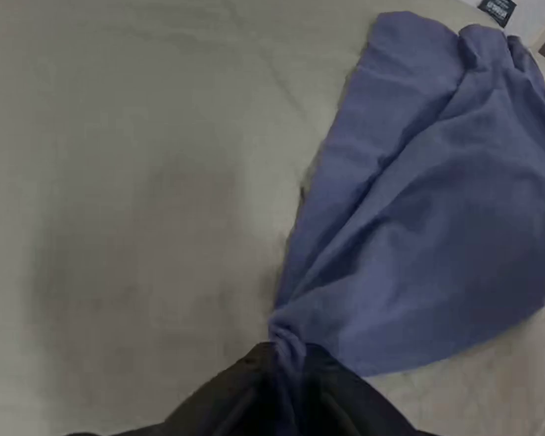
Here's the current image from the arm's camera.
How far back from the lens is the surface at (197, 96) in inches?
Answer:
6.2
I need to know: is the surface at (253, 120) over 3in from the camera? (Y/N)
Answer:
Y.
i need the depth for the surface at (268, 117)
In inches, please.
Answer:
6.4
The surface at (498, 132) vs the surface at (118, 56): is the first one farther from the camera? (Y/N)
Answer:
Y.
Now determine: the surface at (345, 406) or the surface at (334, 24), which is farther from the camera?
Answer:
surface at (334, 24)
